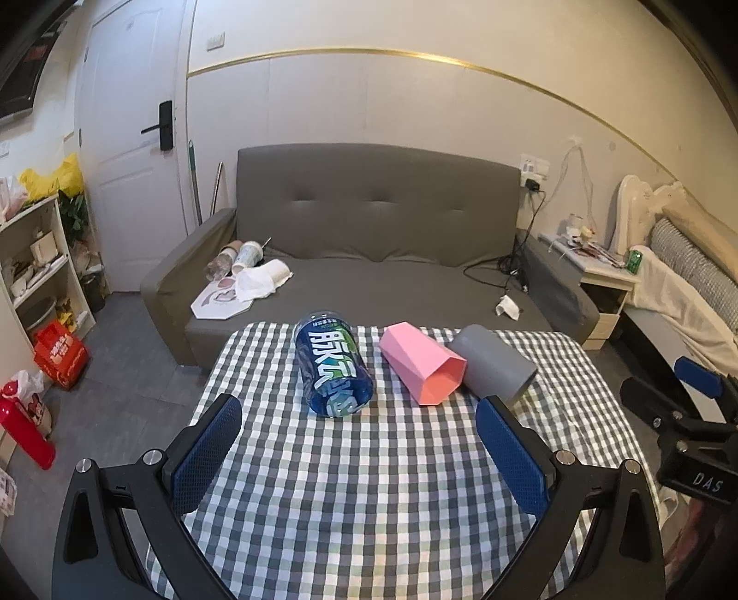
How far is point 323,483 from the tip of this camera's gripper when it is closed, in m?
0.156

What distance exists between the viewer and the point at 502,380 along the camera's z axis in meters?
0.269

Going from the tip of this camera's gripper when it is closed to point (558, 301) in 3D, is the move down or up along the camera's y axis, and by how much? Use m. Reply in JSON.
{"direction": "up", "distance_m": 0.085}

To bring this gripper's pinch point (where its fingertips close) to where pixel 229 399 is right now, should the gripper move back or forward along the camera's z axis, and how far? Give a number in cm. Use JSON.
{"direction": "back", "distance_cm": 3.5}

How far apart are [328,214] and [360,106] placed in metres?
0.471

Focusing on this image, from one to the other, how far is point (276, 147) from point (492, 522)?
3.946 ft

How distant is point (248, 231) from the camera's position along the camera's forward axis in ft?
3.473

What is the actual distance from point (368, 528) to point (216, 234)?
3.444 feet

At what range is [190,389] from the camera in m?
0.890

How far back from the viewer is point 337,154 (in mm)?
935

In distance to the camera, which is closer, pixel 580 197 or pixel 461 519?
pixel 461 519

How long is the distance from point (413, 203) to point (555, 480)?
1.072m

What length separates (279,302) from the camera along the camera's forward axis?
2.719 ft

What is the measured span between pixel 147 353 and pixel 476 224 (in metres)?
1.517

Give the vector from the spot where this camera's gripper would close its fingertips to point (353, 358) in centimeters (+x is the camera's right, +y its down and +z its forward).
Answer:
(-0.5, 0.7, 14.6)

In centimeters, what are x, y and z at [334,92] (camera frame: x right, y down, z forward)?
(-9.6, -87.4, 85.6)

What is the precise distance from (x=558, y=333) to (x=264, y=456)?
1.638ft

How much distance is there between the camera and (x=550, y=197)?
1.052 metres

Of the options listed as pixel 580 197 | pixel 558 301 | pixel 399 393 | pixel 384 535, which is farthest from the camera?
pixel 580 197

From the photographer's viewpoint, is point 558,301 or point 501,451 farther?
point 558,301

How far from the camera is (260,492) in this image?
0.211 metres

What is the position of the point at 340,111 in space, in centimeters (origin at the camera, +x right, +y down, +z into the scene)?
(-7.1, -80.1, 90.6)

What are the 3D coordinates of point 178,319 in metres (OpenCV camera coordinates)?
(-0.545, 0.010, 0.737)

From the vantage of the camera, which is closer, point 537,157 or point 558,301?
point 558,301

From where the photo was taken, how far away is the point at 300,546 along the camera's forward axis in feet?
0.568

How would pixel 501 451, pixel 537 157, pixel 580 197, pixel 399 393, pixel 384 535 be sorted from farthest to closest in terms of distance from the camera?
pixel 580 197
pixel 537 157
pixel 399 393
pixel 384 535
pixel 501 451

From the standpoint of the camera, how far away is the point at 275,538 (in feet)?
0.577
